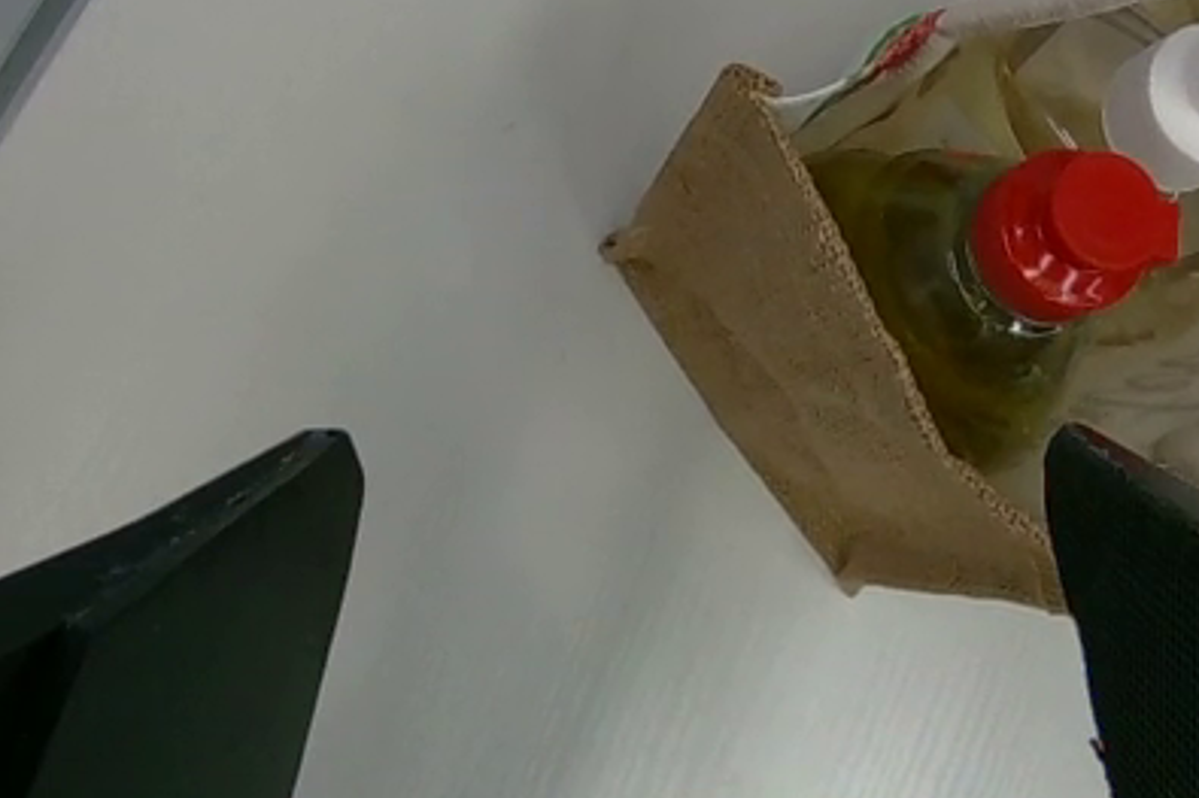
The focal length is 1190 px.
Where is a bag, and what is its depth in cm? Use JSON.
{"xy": [733, 256], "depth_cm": 30.1}
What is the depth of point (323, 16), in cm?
39.0
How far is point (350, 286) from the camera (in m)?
0.376
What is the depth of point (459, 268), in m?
0.384
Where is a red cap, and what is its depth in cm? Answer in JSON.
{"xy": [1069, 226], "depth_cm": 20.2}
